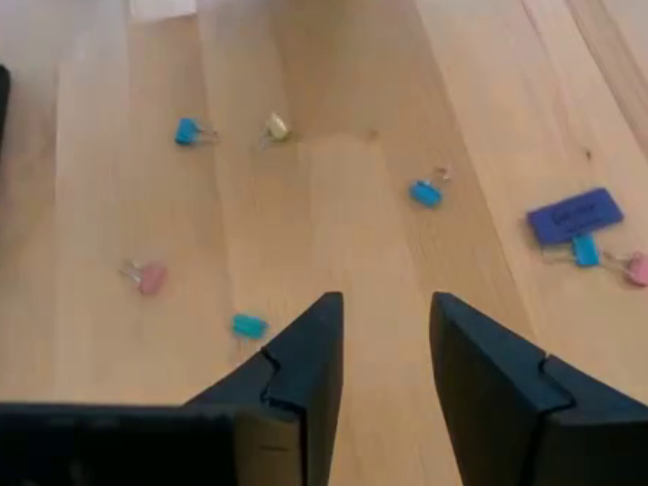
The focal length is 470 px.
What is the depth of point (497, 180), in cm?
25.7
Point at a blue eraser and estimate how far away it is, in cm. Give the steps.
Position in the image: (568, 219)
Endpoints: (569, 199), (581, 234)
Size in the image = sqrt((581 - 569)^2 + (234 - 199)^2) = 37 px
Physical size ≈ 1.9 cm
Distance from the camera = focal length * physical size / size in the image = 470 * 1.9 / 37 = 24.1 cm
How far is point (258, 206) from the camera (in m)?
0.257
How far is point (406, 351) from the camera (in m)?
0.225
